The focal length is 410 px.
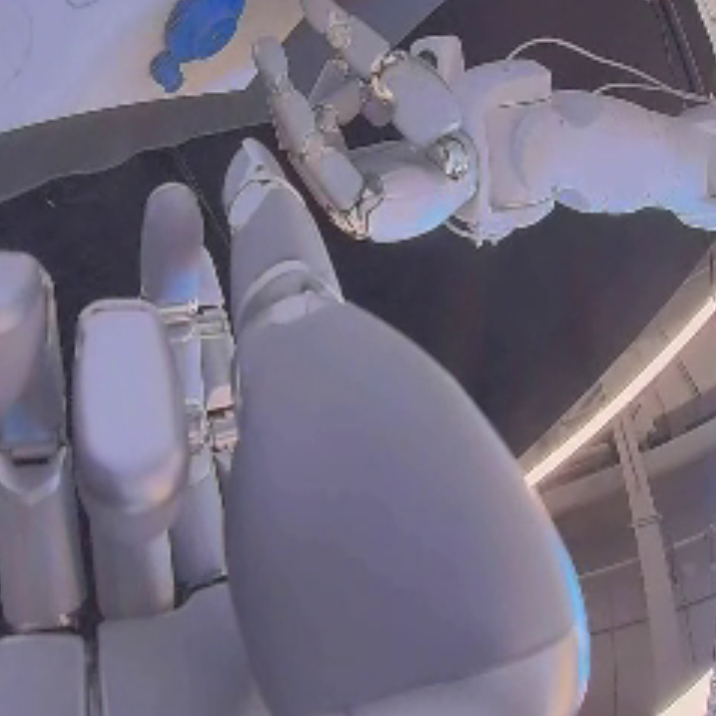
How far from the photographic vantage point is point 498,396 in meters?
1.298

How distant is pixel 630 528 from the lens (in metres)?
2.330

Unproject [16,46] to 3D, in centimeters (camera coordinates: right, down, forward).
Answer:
(-16.0, -12.0, 12.5)

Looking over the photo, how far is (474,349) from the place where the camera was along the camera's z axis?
49.26 inches

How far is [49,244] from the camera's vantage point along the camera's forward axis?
1.897 feet

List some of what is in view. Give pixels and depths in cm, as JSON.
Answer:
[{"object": "gear", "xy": [202, 13], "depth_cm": 20.7}]

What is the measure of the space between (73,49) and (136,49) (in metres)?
0.052

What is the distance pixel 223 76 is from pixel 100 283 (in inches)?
19.67

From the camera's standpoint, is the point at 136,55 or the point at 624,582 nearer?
the point at 136,55

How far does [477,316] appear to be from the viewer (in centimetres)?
121.8

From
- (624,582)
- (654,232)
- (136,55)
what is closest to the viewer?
(136,55)

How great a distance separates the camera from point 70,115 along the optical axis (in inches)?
8.05

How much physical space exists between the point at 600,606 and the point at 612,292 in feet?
6.747

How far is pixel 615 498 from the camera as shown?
2.427 meters

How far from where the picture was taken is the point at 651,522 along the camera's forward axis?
81.83 inches

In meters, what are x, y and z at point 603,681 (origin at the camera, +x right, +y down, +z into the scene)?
(1.771, 1.816, 2.268)

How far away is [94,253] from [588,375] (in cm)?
145.1

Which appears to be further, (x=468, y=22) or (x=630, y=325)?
(x=630, y=325)
